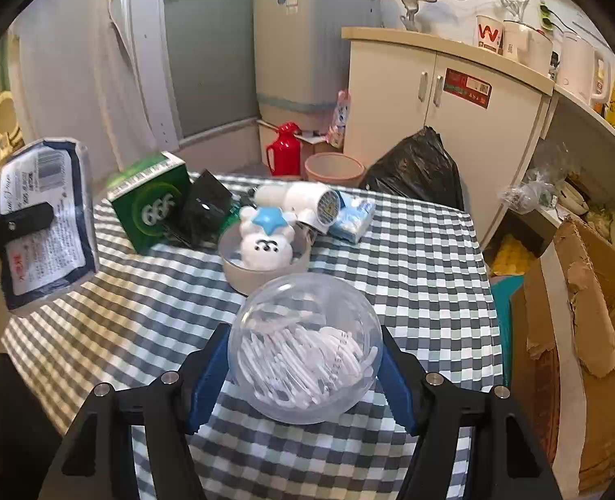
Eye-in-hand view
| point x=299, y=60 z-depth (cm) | 80.4 |
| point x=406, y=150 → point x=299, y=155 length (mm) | 494 |
